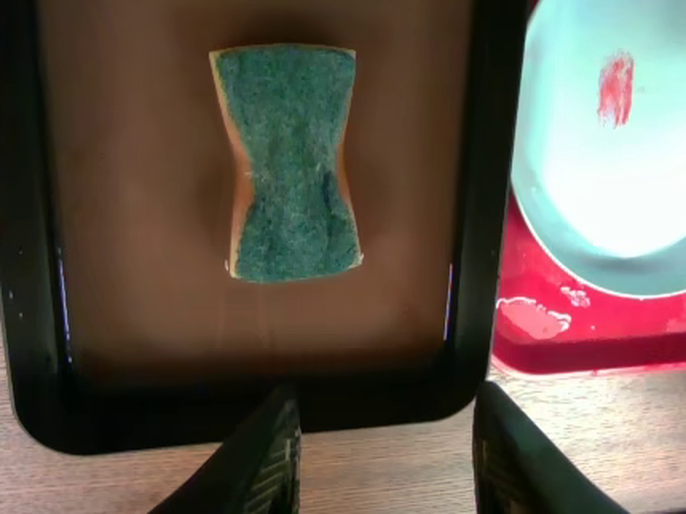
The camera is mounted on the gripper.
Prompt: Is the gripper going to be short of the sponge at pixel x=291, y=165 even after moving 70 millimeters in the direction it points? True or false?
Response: true

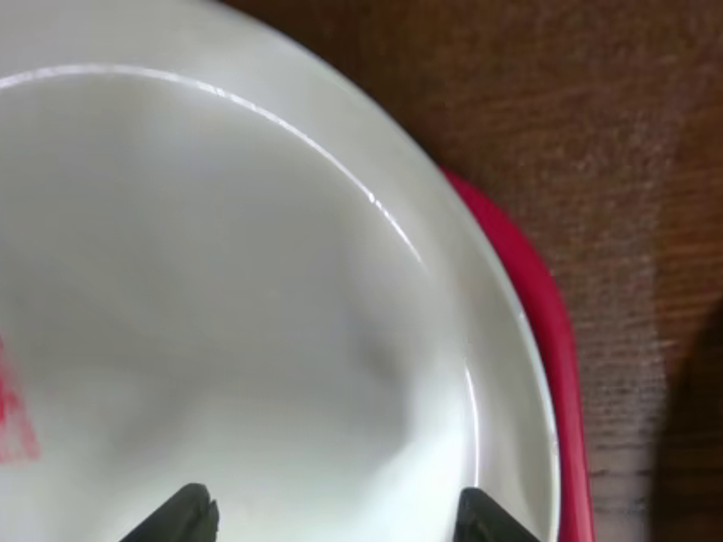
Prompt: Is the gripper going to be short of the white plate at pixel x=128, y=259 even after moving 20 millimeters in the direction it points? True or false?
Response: true

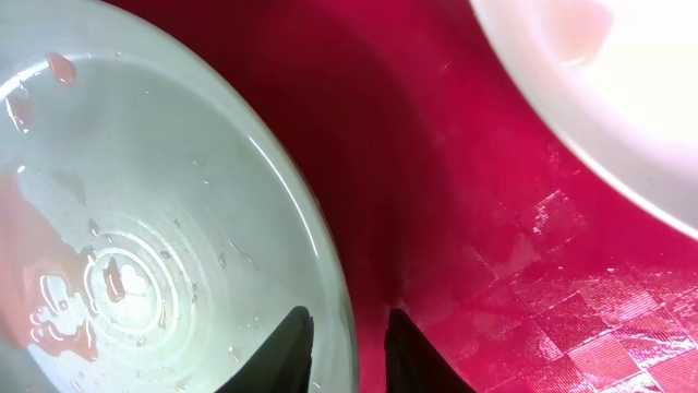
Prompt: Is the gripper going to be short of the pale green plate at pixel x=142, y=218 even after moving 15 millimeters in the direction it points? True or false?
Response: true

